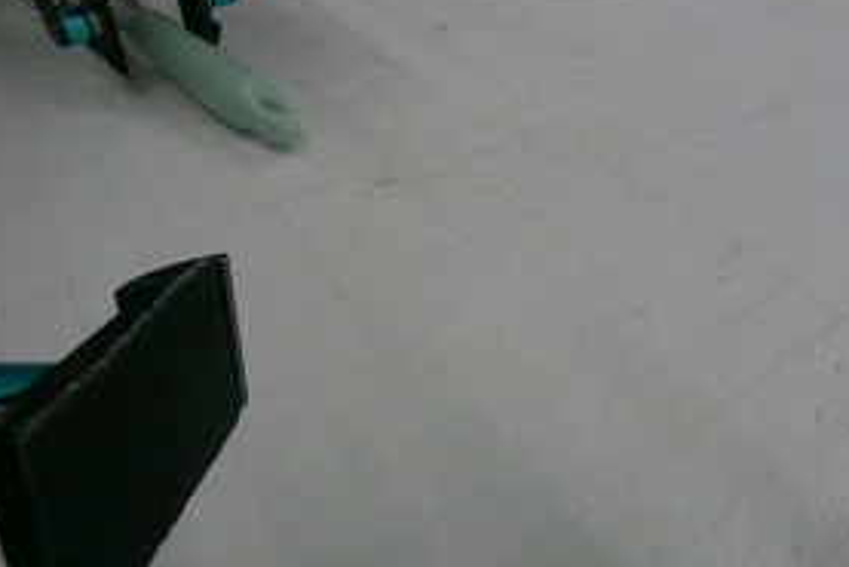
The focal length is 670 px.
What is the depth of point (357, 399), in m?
0.183
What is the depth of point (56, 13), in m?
0.279
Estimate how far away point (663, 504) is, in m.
0.159
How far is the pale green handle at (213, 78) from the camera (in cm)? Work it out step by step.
True span ≈ 2.3 cm
Edges: (199, 101), (228, 57)
Span in pixels = √((228 - 199)² + (101 - 57)²) = 53 px
Depth = focal length × true span / span in pixels = 670 × 2.3 / 53 = 29.1 cm
